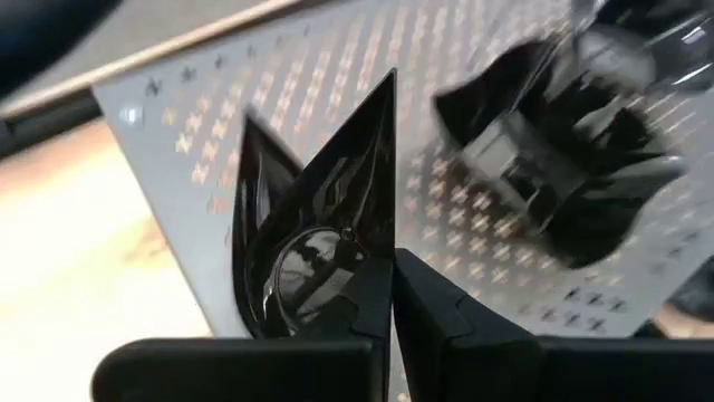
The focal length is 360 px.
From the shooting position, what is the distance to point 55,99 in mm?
273

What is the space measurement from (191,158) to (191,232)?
0.107ft

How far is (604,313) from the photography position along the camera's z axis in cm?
16.0

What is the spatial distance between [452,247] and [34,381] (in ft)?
0.867

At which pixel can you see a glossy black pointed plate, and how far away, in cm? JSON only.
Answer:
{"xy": [318, 241], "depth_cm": 11.9}

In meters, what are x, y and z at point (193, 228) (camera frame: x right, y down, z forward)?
(-0.065, 0.009, 0.140)

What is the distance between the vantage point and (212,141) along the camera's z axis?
155 millimetres

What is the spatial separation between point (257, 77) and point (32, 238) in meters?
0.211

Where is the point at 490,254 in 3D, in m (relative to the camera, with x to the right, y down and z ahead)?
(0.057, 0.022, 0.157)

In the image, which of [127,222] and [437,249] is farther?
[127,222]

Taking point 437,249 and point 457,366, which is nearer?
point 457,366

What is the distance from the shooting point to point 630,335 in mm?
159

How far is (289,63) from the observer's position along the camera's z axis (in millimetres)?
176

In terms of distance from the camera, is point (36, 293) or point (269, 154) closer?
point (269, 154)

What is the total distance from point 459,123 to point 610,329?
114mm

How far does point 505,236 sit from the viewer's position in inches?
6.39

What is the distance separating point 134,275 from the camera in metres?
0.251

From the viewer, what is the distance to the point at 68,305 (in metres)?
0.238
